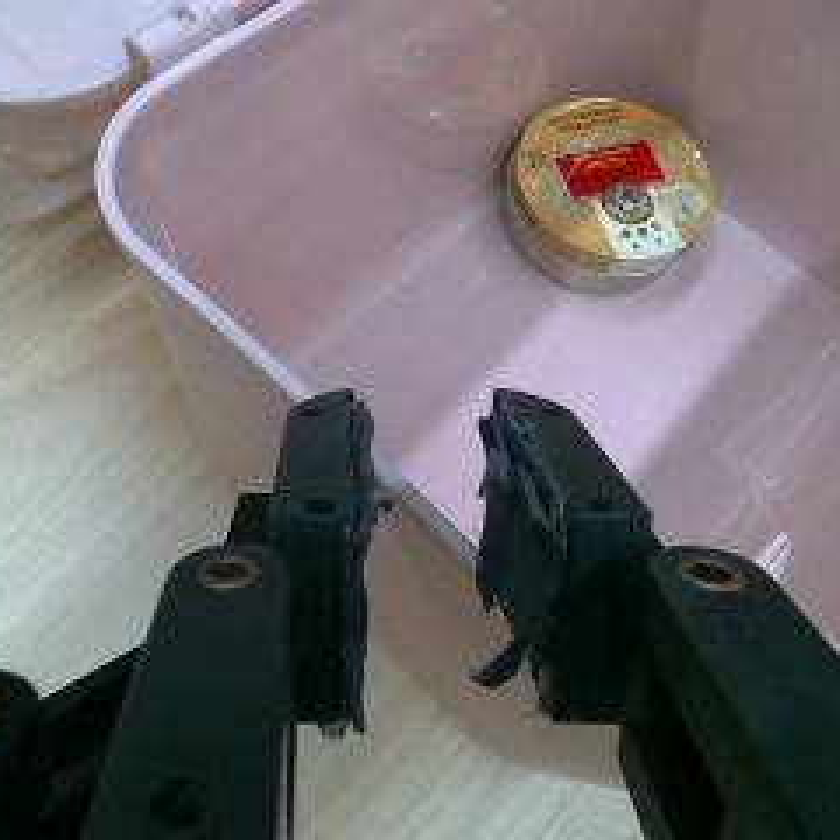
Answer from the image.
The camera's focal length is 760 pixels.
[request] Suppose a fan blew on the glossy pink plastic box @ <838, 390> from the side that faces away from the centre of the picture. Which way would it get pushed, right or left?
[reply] left
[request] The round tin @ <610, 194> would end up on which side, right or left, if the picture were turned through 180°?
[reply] left
